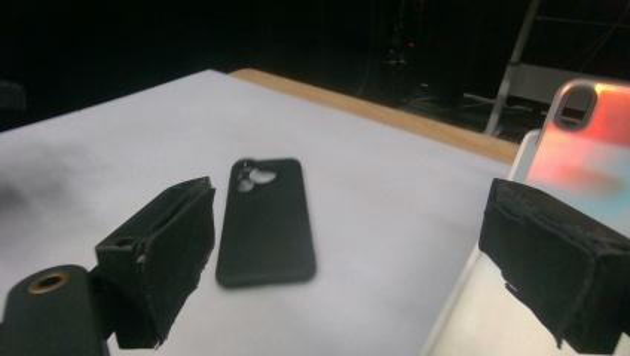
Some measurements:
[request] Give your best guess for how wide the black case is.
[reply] 7.7 cm
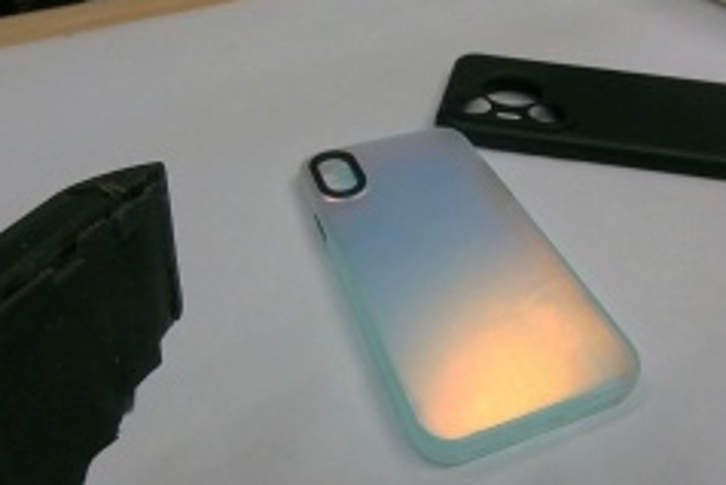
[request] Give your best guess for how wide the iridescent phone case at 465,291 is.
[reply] 7.9 cm
